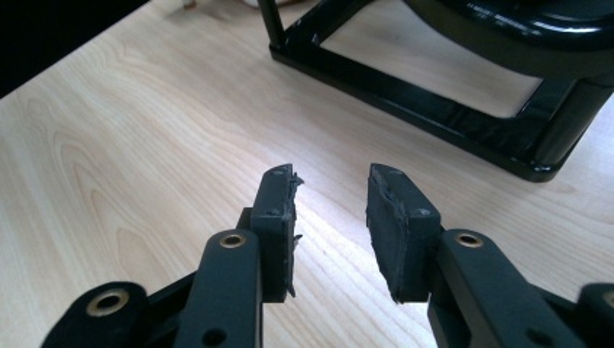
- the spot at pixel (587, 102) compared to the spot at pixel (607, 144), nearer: The spot at pixel (587, 102)
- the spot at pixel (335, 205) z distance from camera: 22.3 cm
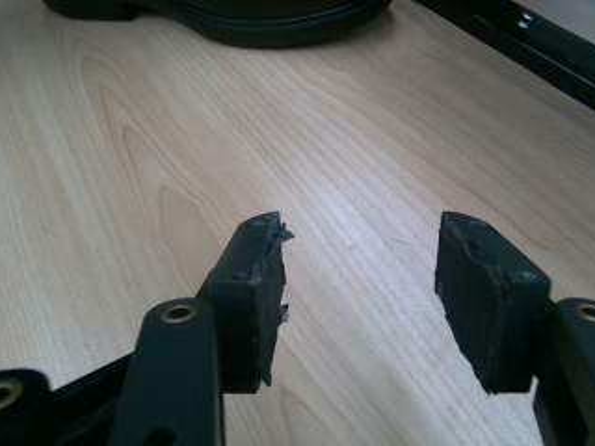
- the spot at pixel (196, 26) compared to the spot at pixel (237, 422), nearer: The spot at pixel (237, 422)
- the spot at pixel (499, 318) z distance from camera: 7.0 cm
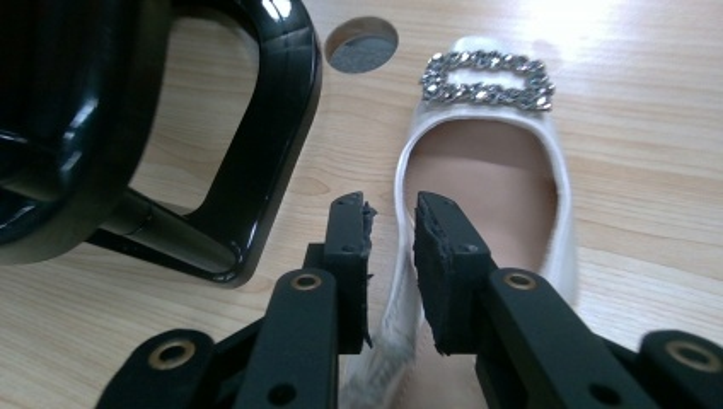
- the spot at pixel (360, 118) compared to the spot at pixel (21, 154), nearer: The spot at pixel (21, 154)
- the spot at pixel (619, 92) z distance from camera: 19.7 cm
